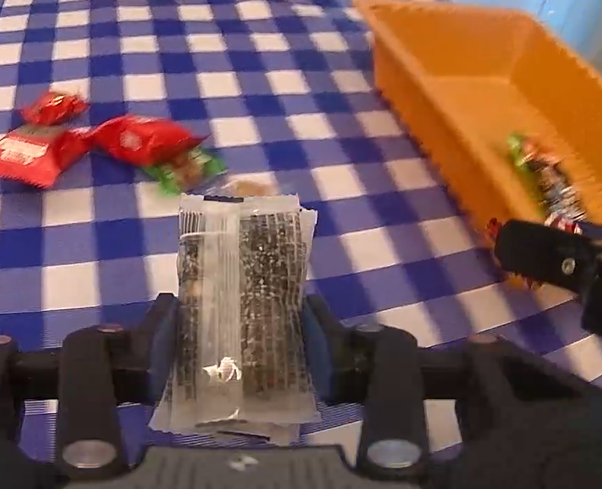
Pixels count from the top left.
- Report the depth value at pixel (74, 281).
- About 24.7 cm from the camera.
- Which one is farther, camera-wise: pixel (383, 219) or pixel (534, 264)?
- It's pixel (383, 219).
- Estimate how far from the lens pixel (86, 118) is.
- Its depth is about 32.2 cm.
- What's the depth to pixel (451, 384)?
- Close to 9.6 cm.
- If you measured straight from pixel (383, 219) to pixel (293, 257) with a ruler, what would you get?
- Just about 17.1 cm.
